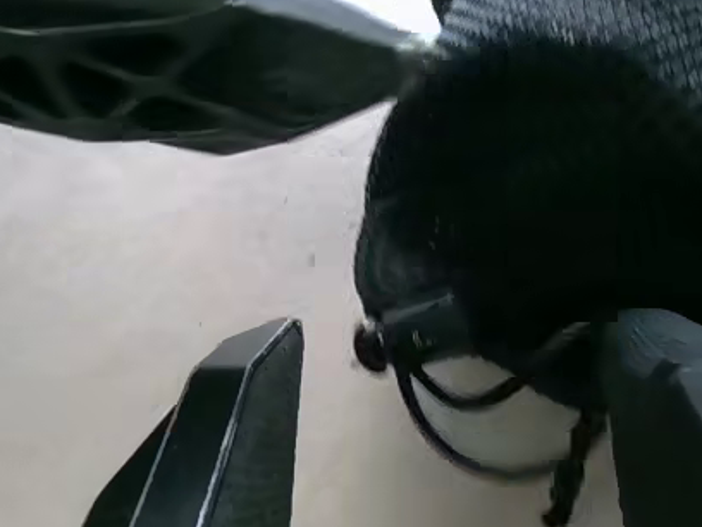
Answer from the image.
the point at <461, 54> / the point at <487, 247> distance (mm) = 29
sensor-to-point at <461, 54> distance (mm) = 100
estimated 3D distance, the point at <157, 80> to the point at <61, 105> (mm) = 18
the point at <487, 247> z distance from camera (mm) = 105
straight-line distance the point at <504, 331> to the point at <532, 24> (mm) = 46
